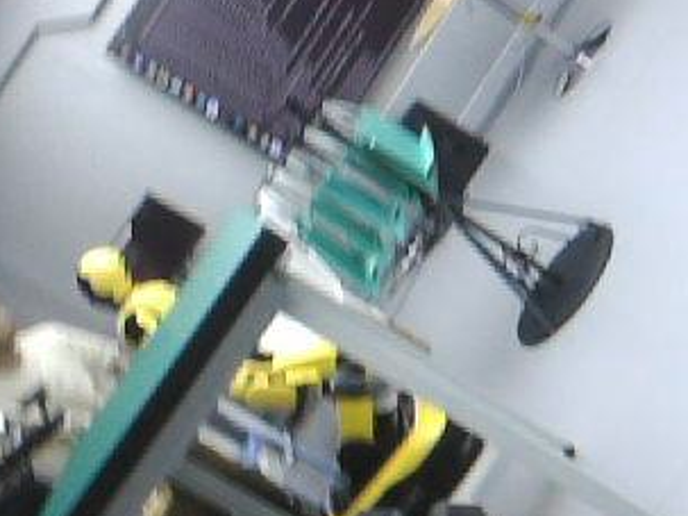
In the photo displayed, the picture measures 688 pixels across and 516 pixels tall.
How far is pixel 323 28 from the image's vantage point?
15.592ft

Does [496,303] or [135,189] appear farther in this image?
[135,189]

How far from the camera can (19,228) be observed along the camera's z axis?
4824mm

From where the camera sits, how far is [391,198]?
324.1 centimetres

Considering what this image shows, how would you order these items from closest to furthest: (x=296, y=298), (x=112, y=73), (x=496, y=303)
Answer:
(x=296, y=298), (x=496, y=303), (x=112, y=73)

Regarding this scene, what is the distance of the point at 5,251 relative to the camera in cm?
483.2

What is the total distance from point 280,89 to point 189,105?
0.385m

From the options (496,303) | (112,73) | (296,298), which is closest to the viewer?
(296,298)

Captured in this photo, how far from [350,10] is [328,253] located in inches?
71.45

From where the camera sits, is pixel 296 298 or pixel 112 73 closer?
pixel 296 298

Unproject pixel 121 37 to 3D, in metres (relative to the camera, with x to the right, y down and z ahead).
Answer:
(-0.915, -0.909, 4.747)

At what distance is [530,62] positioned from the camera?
15.765 ft

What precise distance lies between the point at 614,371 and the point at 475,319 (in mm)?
1073

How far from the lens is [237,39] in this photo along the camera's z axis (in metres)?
4.752

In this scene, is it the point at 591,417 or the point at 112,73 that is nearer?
the point at 591,417

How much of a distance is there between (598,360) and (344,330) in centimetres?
117.3

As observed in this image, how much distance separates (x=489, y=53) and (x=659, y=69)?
60.21 inches

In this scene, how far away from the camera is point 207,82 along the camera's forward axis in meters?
4.768

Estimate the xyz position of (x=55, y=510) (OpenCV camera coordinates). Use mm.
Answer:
(-443, 390, 1756)

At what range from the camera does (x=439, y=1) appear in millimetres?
4683

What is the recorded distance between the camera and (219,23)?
15.557 feet

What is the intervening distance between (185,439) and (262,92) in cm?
327.4

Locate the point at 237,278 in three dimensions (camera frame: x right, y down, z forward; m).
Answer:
(-0.150, 0.029, 1.597)
